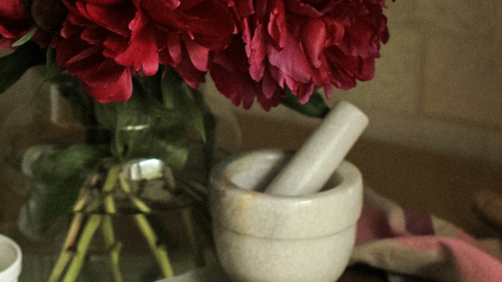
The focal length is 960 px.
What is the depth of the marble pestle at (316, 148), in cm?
69.2
